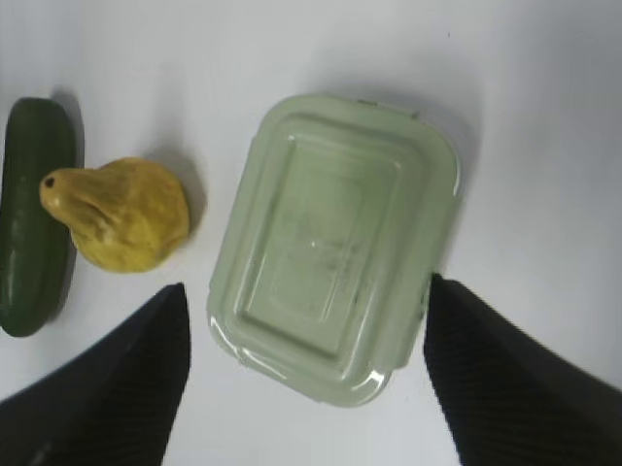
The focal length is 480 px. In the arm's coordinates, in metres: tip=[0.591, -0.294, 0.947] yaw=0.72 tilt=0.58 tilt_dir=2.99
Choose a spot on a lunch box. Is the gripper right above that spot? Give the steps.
Lunch box: at (330, 243)
Going straight down, the gripper lands at: (387, 274)
Gap right in the image: about -0.026 m
Gap up in the image: about 0.013 m
Image right, in the arm's axes = (cos(yaw), sin(yaw)) = (cos(0.72), sin(0.72)) = (0.752, 0.659)
Image up, in the arm's axes = (-sin(yaw), cos(yaw)) = (-0.659, 0.752)
Move = gap right * image right + gap up * image up = -0.026 * (0.752, 0.659) + 0.013 * (-0.659, 0.752) = (-0.028, -0.007) m
Target = tip + move = (0.591, -0.294) + (-0.028, -0.007) = (0.563, -0.301) m
Length of the move = sqrt((-0.028)^2 + (-0.007)^2) = 0.029 m
Lined up (within 0.02 m)? 0.029 >= 0.02, so no
